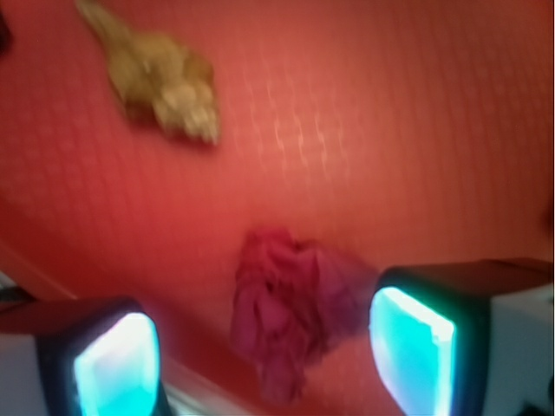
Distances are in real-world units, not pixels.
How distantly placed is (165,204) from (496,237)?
0.147 m

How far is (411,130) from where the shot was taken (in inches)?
4.64

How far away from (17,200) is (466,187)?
19.4 cm

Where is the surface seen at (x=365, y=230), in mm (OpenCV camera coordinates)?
(43, 8, 120)

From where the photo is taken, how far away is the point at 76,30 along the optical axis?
0.111 metres

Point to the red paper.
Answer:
(290, 313)

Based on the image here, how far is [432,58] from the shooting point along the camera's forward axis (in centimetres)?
11.6

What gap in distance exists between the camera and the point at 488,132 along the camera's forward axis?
119 millimetres

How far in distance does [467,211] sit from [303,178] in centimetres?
7.5

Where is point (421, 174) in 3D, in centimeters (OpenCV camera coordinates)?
(6.7, -1.6, 11.9)

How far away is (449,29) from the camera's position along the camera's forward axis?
0.115 meters

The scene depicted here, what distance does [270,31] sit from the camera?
0.113 m

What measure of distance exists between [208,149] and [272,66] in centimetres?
4.3

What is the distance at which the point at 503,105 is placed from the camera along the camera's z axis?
0.118 metres

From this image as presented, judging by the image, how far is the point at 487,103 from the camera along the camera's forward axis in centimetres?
11.8
